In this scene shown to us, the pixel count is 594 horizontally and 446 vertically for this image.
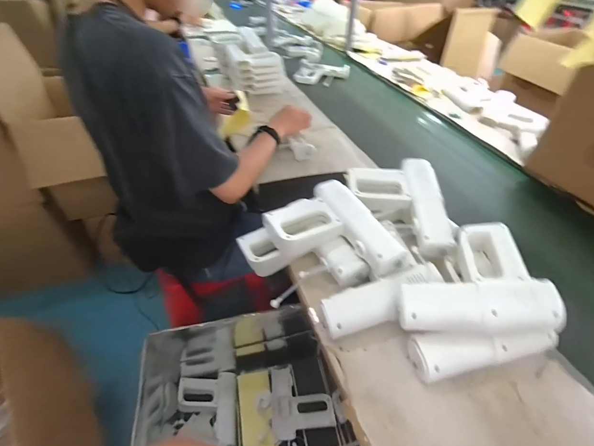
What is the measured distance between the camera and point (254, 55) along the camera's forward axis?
118.6 centimetres

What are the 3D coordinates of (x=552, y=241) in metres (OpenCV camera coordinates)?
(0.597, 0.042, 0.709)

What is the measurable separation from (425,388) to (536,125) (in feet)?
3.172

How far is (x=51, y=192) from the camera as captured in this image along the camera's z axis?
4.174 ft

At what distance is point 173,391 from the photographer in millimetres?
1047

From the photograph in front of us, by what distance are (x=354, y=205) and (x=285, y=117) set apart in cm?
39.8

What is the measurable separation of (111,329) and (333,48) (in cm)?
171.6

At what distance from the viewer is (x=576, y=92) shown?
65.6cm

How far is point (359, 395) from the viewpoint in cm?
45.8

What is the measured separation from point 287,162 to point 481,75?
1824mm

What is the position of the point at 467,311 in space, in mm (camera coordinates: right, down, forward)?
(236, 121, 432)

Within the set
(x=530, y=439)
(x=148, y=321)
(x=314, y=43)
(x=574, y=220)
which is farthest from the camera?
(x=314, y=43)

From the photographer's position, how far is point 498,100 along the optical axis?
112.8cm

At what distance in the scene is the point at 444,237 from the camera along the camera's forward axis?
0.560 m

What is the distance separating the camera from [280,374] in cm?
107.8

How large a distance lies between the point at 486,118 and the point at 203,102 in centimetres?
99.2

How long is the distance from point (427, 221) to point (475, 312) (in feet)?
0.635

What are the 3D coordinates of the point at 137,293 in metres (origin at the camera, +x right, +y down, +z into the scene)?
(-0.537, 0.235, 1.116)

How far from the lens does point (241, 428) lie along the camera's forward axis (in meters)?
0.995

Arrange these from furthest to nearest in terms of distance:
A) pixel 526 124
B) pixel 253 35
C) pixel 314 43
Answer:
pixel 314 43 > pixel 253 35 > pixel 526 124

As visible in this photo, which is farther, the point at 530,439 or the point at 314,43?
the point at 314,43

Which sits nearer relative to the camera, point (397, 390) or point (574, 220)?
point (397, 390)

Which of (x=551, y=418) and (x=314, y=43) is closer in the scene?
(x=551, y=418)
